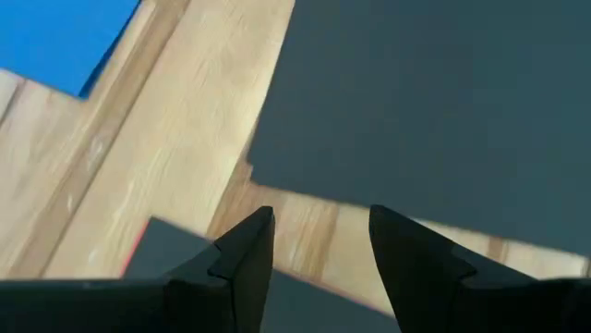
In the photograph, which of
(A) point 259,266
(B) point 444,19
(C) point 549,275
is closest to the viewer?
(A) point 259,266

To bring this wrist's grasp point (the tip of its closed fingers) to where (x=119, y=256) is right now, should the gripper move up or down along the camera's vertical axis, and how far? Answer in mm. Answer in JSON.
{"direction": "down", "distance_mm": 27}

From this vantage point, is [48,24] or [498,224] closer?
[498,224]

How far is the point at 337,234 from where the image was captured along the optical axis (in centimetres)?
15.4

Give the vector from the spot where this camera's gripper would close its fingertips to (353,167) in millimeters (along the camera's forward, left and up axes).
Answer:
(51, -20, 20)

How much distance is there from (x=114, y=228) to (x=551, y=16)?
278mm

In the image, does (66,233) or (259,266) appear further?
(66,233)

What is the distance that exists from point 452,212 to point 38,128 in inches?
9.23

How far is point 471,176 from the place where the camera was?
15.8cm

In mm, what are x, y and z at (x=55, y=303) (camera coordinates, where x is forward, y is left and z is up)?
(34, 28, -16)

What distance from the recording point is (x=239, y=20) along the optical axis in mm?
181

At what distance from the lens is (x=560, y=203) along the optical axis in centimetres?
15.4

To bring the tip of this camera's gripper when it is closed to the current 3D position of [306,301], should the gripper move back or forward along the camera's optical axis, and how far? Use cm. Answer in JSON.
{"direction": "forward", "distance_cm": 3.8}

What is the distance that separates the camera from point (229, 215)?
0.157 m

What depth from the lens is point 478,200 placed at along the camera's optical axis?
0.511ft

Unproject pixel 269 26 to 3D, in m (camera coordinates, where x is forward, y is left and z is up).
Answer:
(0.179, 0.017, 0.086)

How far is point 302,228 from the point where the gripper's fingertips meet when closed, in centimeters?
4.8

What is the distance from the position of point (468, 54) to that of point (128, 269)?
0.222 m

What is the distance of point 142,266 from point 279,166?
8.7 centimetres

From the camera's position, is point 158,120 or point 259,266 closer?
point 259,266

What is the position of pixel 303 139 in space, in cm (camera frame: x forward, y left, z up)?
(16.5, -0.3, 1.6)

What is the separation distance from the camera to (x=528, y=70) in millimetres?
170

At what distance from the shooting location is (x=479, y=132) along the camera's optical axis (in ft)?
0.535

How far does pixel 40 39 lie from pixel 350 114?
19.4cm

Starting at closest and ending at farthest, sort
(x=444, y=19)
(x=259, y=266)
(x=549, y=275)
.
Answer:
(x=259, y=266) < (x=549, y=275) < (x=444, y=19)

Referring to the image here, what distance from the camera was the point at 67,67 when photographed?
177 millimetres

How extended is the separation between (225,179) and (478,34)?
0.169m
